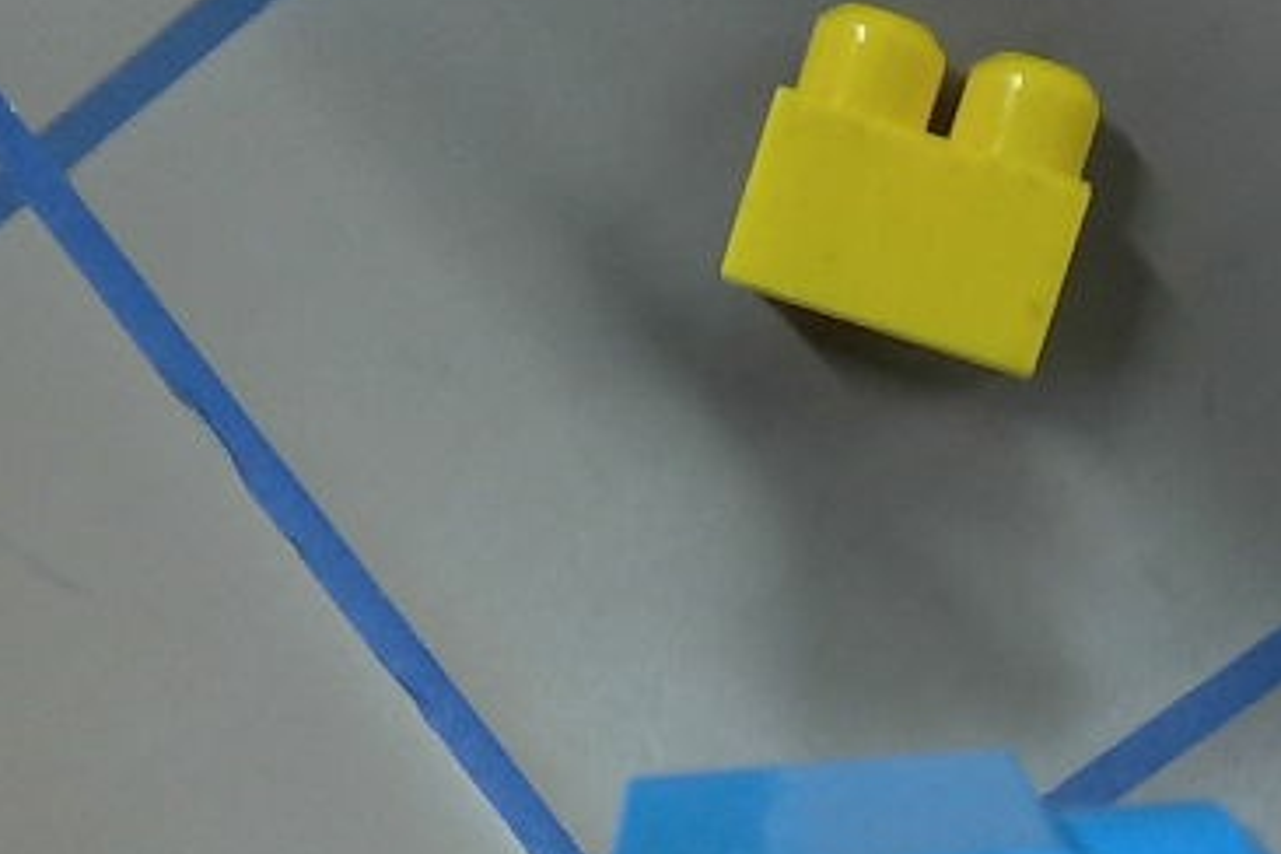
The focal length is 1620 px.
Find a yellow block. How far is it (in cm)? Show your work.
Position in the image: (901, 229)
Edge pixels: (763, 132), (1076, 232)
Size in pixels = √((1076 - 763)² + (232 - 132)²) = 329 px
Physical size ≈ 6.2 cm
Distance = focal length × physical size / size in pixels = 1620 × 6.2 / 329 = 30.5 cm
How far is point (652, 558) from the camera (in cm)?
34.7
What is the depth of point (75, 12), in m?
0.341
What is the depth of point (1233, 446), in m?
0.340
